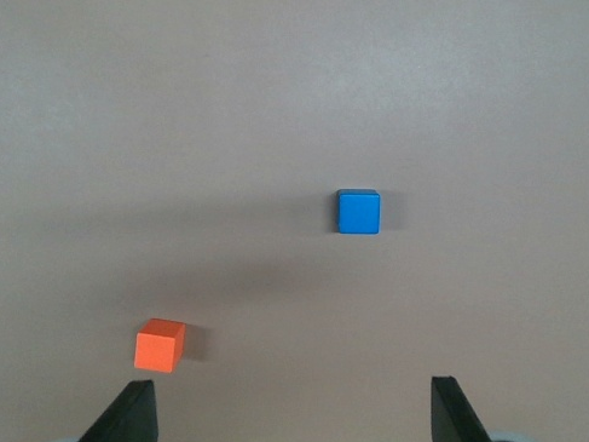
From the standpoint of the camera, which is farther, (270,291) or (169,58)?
(270,291)

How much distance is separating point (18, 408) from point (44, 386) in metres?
0.053

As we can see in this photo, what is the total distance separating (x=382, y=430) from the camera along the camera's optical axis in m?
0.673

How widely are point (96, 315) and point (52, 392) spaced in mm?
139

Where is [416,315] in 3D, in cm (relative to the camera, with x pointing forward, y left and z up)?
(63.7, -16.8, -13.0)

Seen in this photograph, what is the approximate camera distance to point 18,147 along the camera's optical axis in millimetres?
626

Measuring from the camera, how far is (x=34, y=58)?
0.603 meters

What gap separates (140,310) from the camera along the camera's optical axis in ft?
2.167

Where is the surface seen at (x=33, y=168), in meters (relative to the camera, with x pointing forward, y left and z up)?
(0.631, 0.341, 0.068)

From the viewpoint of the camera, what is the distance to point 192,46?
588mm

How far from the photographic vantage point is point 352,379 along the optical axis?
660mm

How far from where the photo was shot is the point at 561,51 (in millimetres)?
558

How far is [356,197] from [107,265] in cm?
35.1

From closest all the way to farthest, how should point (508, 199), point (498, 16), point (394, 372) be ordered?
point (498, 16), point (508, 199), point (394, 372)

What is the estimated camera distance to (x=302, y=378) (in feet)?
2.181

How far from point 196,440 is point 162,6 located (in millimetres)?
595

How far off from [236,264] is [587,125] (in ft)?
1.617

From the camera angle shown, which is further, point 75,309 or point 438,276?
point 75,309

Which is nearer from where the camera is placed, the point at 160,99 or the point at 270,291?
the point at 160,99

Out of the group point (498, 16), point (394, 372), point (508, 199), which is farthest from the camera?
point (394, 372)

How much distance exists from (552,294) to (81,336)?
0.655 meters

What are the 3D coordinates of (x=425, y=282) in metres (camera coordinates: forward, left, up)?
(0.627, -0.178, -0.084)

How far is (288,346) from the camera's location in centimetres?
65.7
